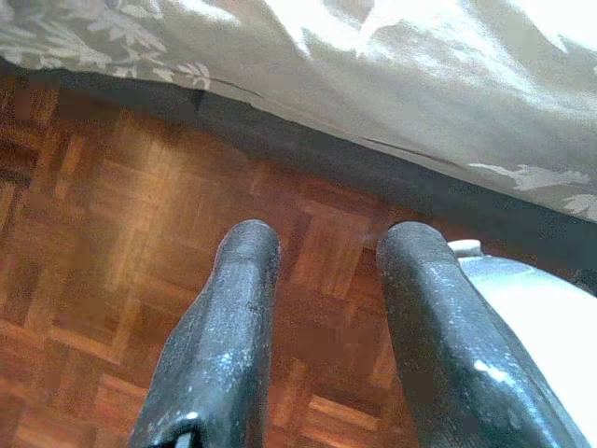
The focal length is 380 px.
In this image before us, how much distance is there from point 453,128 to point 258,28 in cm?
15.5

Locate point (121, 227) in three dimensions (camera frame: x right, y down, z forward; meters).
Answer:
(-0.341, 0.007, 0.701)

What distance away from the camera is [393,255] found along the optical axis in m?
0.09

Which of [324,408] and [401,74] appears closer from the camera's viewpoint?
[401,74]

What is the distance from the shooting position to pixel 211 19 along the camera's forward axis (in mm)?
236

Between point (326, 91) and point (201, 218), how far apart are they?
460 millimetres

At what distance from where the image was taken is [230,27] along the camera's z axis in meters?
0.24

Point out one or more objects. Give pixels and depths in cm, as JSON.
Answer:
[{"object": "wood floor", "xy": [93, 233], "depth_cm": 70.7}]

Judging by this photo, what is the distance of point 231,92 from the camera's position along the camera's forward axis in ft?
1.15

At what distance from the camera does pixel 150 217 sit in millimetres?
694

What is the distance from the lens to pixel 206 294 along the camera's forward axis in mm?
66

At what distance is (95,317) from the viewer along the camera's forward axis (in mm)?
710

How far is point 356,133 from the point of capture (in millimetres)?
340

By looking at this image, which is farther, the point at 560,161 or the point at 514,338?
the point at 560,161

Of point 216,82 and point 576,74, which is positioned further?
point 216,82

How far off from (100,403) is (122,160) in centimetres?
47.0

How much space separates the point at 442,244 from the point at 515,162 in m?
0.26

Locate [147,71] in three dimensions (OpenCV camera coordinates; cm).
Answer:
(-14.6, -14.4, 34.9)
